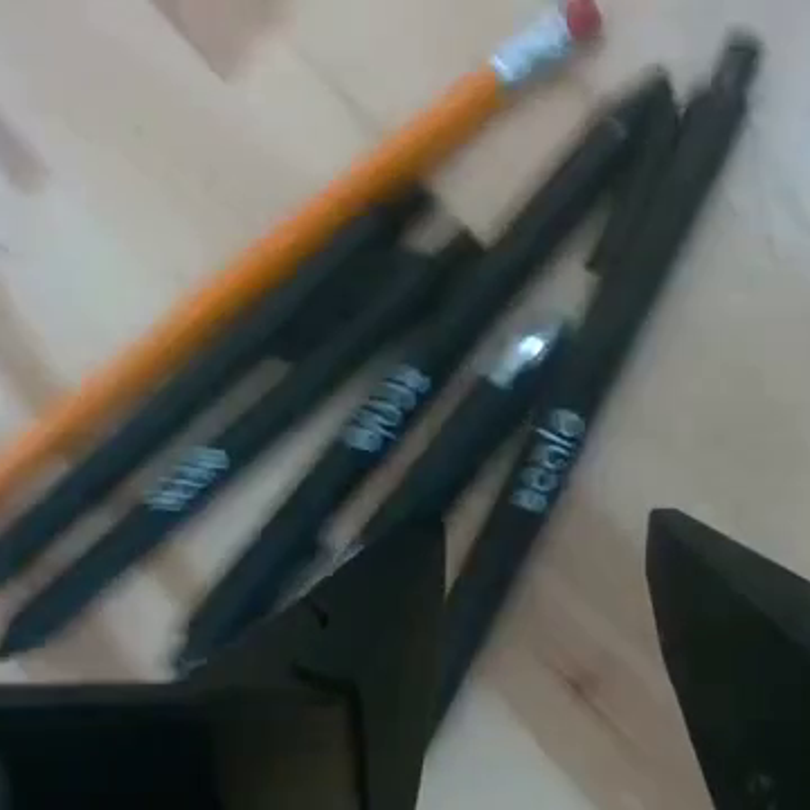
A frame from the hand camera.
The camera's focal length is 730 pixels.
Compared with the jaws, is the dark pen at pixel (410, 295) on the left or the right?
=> left
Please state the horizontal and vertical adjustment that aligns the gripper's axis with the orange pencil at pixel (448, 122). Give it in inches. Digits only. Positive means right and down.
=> [-0.6, -2.3]
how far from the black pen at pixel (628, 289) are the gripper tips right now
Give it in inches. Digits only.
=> 1.7
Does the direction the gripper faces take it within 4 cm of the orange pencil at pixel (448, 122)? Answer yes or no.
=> No.
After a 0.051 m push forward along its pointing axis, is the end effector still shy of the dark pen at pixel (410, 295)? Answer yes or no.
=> No.
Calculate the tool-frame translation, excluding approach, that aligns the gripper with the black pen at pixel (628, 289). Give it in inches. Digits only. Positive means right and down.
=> [0.6, -1.2]
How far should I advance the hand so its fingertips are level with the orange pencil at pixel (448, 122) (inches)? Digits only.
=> 1.9
